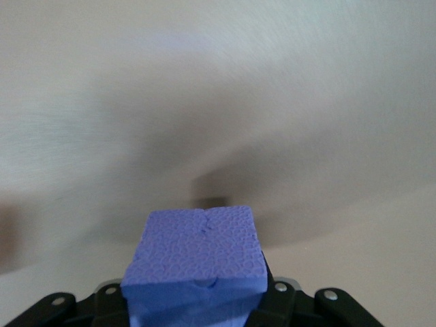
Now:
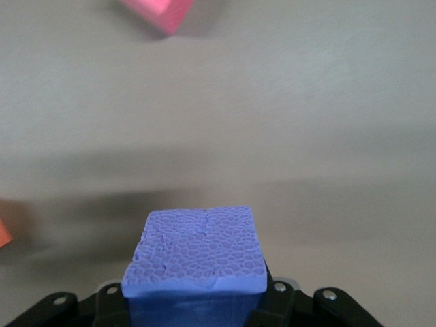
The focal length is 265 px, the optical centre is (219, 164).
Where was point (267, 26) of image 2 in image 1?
[78, 239]
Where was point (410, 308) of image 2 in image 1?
out of view
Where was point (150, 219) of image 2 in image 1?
moved
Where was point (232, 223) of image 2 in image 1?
moved
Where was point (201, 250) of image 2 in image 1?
moved
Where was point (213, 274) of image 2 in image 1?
moved
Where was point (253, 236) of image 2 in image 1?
moved
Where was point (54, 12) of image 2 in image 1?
out of view
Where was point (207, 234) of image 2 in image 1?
moved
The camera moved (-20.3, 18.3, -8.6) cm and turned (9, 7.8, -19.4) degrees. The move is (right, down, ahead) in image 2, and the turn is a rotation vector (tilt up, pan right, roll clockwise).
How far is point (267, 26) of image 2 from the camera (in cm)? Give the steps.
Same point in image 1: (78, 239)
Lens distortion: small
Without the rotation = (78, 239) rotated by (-9, -7.8, 19.4) degrees = (-8, 229)
Shift in x = -8 - 267 = -275 px
Pixels from centre = -8 - 219 = -227 px
Depth = (focal length * move right - pixels from centre * move ahead) / shift = (265 * (-20.3) - (-227) * (-8.6)) / (-275) = (-5379.5 - 1952.2) / (-275) = -7331.7 / (-275) = 26.7 cm
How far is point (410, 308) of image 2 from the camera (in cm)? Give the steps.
Same point in image 1: out of view, so can't triangulate
Estimated depth: about 33.1 cm
